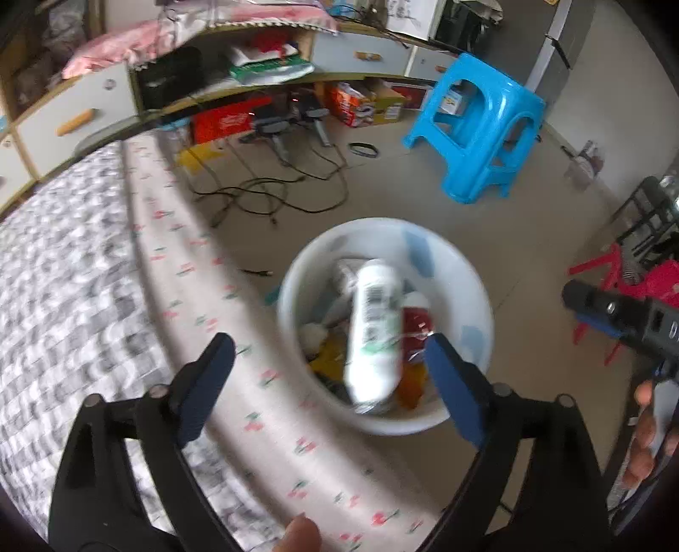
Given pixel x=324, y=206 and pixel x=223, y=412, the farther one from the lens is pixel x=324, y=206.
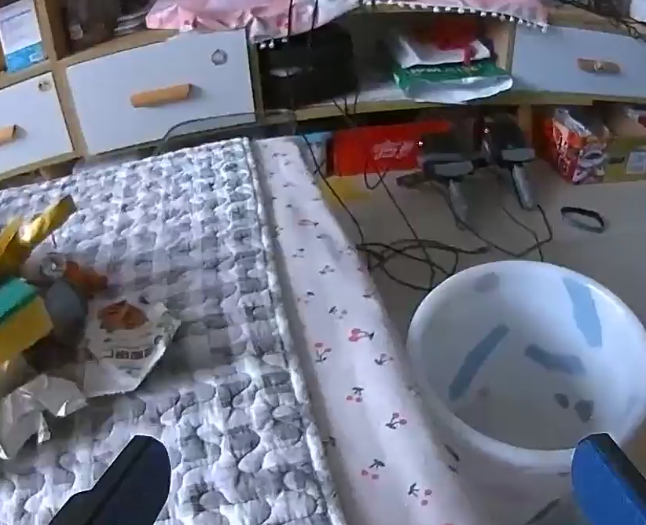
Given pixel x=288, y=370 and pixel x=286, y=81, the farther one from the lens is pixel x=286, y=81.
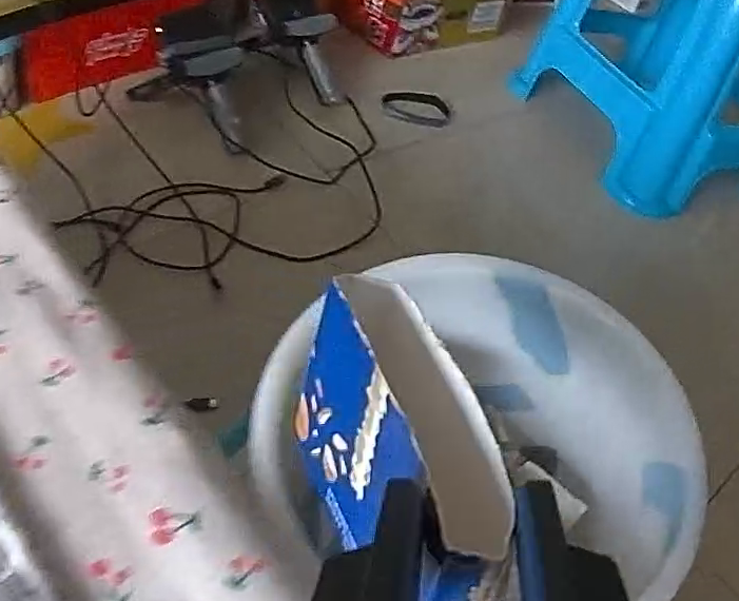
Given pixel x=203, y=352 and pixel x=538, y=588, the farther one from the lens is pixel x=203, y=352.
